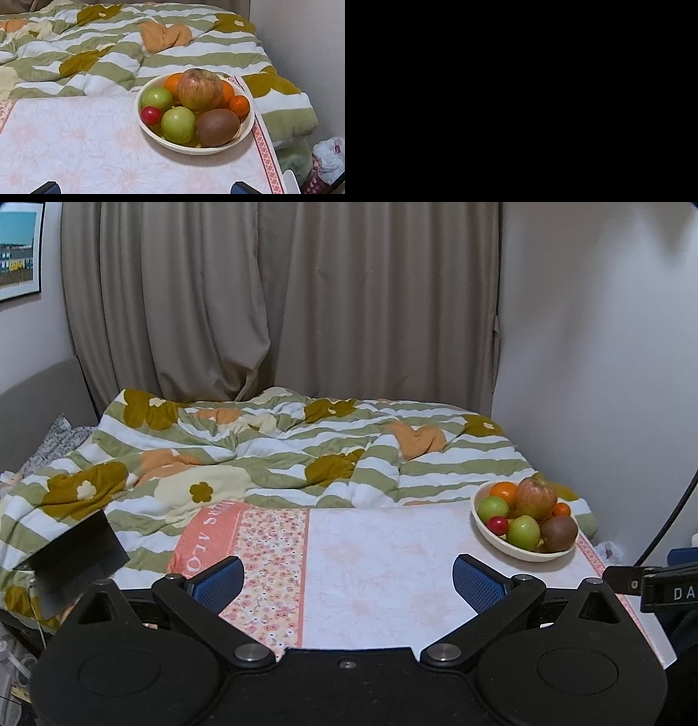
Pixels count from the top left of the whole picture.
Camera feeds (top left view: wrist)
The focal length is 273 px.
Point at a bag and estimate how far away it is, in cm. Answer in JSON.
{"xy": [330, 157], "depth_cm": 69.3}
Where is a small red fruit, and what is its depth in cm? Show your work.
Location: (151, 115)
Edge pixels: (141, 119), (161, 112)
Size in the image = √((161 - 141)² + (119 - 112)²) = 21 px
Physical size ≈ 3.3 cm
Distance from the camera = focal length × physical size / size in the image = 273 × 3.3 / 21 = 42.9 cm
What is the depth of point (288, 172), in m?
0.34
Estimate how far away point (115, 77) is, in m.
0.82
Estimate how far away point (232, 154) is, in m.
0.40
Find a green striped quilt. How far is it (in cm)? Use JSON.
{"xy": [67, 60], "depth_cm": 92.8}
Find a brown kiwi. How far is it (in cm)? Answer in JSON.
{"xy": [217, 128], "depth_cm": 36.6}
